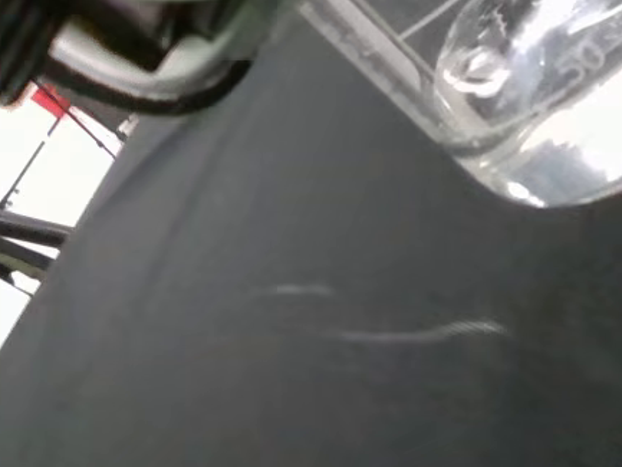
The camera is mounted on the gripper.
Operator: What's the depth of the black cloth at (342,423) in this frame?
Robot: The distance between the lens and the black cloth at (342,423) is 19.6 centimeters.
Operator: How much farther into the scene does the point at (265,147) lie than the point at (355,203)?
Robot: From the viewpoint, the point at (265,147) is farther than the point at (355,203) by approximately 11.7 centimeters.
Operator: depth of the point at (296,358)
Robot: In this image, the depth of the point at (296,358) is roughly 23.3 centimeters.
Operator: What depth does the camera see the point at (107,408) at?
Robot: In this image, the depth of the point at (107,408) is roughly 34.1 centimeters.
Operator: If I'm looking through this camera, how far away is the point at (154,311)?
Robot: The distance between the lens and the point at (154,311) is 36.9 centimeters.
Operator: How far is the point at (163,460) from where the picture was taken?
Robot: The camera is separated from the point at (163,460) by 26.7 centimeters.
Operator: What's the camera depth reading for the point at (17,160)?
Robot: The scene depth at the point at (17,160) is 394.8 centimeters.
